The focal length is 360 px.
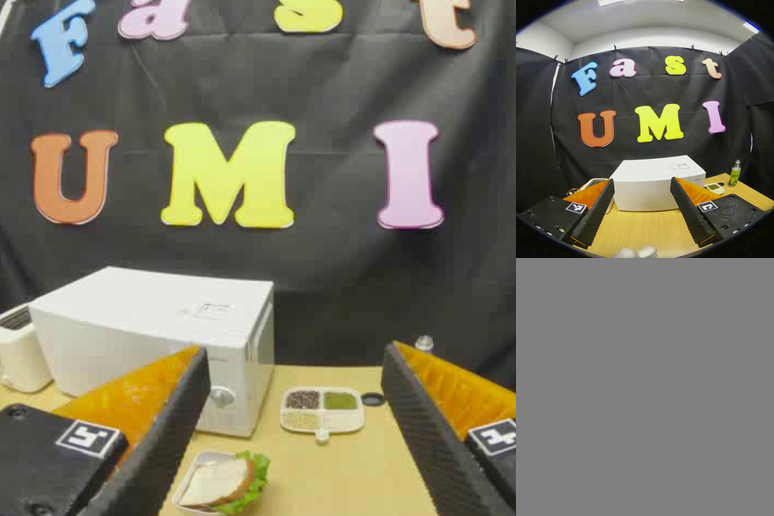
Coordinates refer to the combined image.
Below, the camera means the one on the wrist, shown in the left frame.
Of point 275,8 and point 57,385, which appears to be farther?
point 275,8

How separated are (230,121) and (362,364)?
821 mm

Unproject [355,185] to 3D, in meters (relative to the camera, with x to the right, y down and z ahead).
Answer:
(0.234, -0.194, 0.803)

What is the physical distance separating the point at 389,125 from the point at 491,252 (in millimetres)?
451

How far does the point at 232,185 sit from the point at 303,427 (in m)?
0.659

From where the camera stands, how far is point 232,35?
775 millimetres

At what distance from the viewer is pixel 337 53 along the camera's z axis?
0.743 metres

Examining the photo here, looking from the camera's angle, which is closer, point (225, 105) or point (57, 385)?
point (57, 385)

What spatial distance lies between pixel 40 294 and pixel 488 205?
139.7 centimetres

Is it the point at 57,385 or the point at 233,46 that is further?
the point at 233,46

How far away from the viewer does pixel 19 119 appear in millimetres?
903

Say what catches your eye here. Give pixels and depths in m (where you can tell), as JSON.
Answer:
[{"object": "toaster", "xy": [14, 350], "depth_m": 0.561}, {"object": "microwave oven", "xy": [160, 327], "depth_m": 0.529}, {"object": "sandwich", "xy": [226, 480]}, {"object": "wooden bench", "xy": [345, 490]}]

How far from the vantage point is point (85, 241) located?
3.170 ft

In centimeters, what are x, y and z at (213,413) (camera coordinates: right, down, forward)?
(-7.7, 29.7, 53.3)

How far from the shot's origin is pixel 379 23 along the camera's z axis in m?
0.685

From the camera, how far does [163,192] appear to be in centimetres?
89.2

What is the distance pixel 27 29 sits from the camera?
2.628 ft

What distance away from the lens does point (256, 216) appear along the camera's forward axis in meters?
0.882
